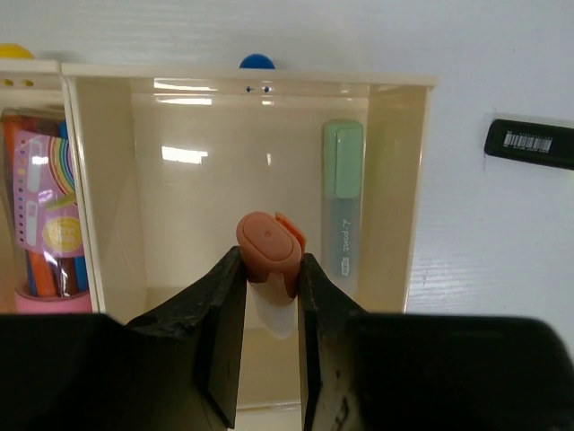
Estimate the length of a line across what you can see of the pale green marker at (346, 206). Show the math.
Real span ≈ 2.5 cm
Opposite edges: (322, 206), (360, 207)
Apparent span = sqrt((360 - 322)^2 + (207 - 206)^2) = 38 px
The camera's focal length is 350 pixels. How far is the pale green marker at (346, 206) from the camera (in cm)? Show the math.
Depth = focal length * real span / apparent span = 350 * 2.5 / 38 = 23.0 cm
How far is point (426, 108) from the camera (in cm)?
15.4
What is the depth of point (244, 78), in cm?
14.0
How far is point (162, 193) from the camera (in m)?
0.215
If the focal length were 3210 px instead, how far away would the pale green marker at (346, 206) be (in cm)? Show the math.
Depth = focal length * real span / apparent span = 3210 * 2.5 / 38 = 211.2 cm
